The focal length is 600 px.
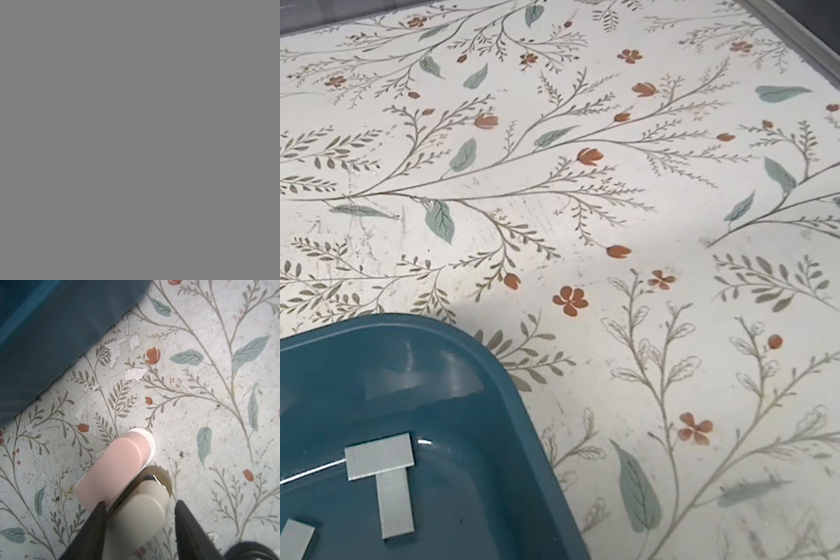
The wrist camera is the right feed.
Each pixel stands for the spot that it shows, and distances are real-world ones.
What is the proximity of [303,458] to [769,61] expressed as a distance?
1.224 ft

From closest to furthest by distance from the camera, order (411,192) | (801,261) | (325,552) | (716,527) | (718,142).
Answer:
(325,552) < (716,527) < (801,261) < (411,192) < (718,142)

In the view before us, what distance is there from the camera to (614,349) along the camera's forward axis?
10.99 inches

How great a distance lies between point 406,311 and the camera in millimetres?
290

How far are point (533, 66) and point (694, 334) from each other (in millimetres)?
233

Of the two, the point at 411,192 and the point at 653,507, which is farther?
the point at 411,192

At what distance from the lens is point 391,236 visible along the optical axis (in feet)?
1.057

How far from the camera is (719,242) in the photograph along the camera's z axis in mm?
324

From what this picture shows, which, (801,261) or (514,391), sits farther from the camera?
(801,261)

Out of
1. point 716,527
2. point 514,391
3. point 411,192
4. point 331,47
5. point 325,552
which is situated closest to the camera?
point 514,391

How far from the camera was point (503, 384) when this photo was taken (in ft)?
0.619

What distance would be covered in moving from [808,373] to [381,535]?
0.615ft

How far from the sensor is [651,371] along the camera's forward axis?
27.3 centimetres

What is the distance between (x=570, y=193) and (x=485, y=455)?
6.56 inches

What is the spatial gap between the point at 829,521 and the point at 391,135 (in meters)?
0.303

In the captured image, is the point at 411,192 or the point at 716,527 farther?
the point at 411,192

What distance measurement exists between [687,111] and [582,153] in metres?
0.075

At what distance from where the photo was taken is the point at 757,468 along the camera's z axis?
247mm

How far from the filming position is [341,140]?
1.237 ft

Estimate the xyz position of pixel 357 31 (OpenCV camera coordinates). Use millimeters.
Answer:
(-168, -191, 466)

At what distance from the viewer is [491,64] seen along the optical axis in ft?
1.419

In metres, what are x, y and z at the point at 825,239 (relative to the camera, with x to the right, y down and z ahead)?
(0.127, -0.019, 0.327)

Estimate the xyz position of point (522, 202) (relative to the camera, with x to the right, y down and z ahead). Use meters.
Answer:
(-0.025, -0.042, 0.342)
